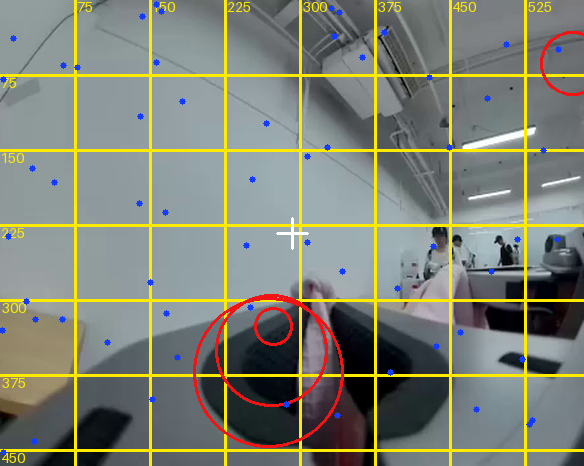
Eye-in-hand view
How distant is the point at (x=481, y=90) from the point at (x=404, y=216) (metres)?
I'd say 2.24 meters.
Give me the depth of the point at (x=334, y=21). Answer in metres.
Roughly 1.00 meters from the viewpoint.
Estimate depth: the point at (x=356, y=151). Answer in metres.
It's about 1.97 meters away.
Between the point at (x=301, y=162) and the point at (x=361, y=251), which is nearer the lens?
Looks like the point at (x=301, y=162).
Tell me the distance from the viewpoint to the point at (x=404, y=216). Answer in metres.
I'd say 2.87 meters.
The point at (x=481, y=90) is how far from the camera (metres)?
1.46 meters, roughly.
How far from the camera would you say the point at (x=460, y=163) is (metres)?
It's roughly 3.13 meters from the lens.
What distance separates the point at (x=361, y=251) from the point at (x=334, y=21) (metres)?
Estimated: 2.11 meters.
